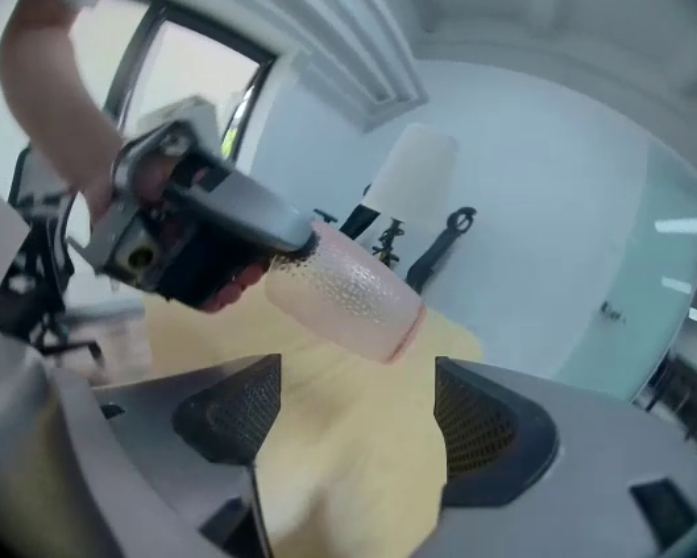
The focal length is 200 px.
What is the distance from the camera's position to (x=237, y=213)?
0.358 feet

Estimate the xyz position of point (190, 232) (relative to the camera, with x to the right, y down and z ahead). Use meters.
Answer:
(-0.118, -0.032, 0.124)

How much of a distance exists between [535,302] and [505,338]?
1.087 feet

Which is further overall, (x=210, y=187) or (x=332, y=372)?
(x=332, y=372)

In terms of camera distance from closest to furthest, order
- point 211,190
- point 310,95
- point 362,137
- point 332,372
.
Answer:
point 211,190 < point 332,372 < point 310,95 < point 362,137

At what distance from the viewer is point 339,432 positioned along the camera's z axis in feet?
0.629

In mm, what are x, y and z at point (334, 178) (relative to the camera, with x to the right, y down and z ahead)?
(-136, -910, 1675)

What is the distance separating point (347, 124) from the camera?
1434 mm

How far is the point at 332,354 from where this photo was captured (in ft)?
0.971

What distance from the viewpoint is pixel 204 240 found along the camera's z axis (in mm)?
128

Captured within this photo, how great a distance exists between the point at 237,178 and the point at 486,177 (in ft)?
5.206

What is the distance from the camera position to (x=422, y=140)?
268 millimetres

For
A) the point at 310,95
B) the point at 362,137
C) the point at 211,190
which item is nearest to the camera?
the point at 211,190

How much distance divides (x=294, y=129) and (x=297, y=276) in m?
1.522

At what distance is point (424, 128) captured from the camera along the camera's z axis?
26.3 cm

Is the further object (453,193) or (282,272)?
(453,193)

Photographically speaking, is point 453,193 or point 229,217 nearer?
point 229,217

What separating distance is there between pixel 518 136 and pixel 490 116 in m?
0.258

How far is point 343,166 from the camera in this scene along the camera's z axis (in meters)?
1.669

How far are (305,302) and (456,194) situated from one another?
1.535 m

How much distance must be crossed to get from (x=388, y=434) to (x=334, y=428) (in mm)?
64

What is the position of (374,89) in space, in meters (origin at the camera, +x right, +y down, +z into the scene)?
(0.229, -1.692, 1.326)

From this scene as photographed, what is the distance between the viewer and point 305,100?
3.543ft
